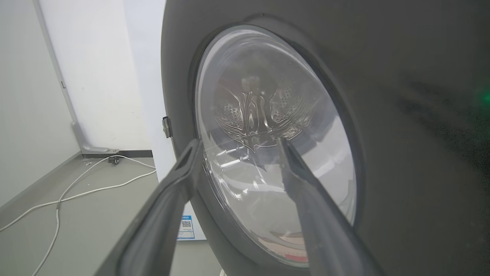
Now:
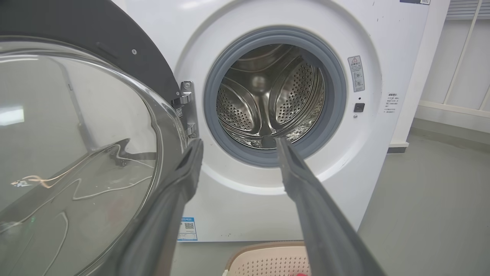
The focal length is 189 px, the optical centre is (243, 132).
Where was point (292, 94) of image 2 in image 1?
[287, 93]
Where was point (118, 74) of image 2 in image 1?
moved
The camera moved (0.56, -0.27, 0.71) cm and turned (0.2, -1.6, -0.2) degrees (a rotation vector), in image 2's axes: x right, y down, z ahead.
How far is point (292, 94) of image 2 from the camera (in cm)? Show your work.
In image 1: (287, 93)
Lens distortion: small
Corrected for the turn = (287, 93) rotated by (-0.2, 1.6, 0.2) degrees = (293, 94)
Parallax in x = 293 - 292 = 1 px, too small to triangulate
Depth ≈ 81.5 cm
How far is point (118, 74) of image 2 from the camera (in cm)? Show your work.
In image 1: it moved, so can't triangulate
Depth ≈ 23.6 cm
